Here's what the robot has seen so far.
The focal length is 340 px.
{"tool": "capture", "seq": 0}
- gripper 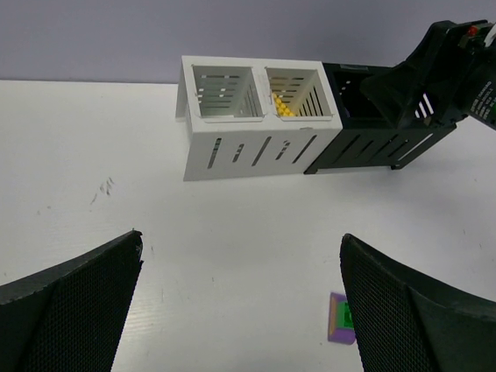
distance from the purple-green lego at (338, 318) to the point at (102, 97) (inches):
18
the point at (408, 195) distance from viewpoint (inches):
23
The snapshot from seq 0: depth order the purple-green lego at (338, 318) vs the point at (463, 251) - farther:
point at (463, 251)
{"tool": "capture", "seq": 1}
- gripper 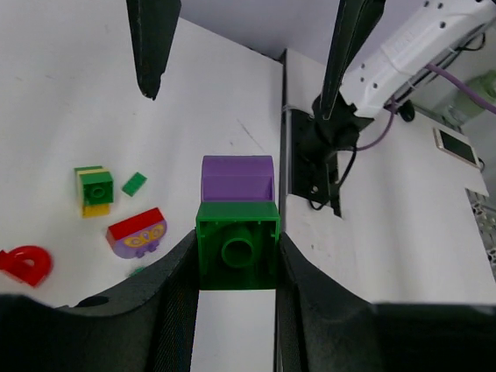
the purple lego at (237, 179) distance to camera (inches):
6
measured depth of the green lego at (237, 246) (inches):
5
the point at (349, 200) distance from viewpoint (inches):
25
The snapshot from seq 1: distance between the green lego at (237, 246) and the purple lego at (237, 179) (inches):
1
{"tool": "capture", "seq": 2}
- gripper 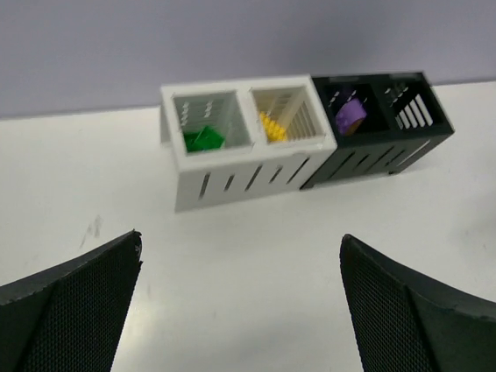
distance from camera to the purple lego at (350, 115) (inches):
19
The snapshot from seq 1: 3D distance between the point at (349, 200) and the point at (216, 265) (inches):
21
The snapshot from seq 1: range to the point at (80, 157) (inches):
18
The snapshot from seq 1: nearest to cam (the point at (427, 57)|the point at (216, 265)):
point at (216, 265)
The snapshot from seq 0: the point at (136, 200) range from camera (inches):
18
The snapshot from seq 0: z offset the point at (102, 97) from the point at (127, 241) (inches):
15
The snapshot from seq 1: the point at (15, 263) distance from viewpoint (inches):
13
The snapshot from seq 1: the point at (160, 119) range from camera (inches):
21
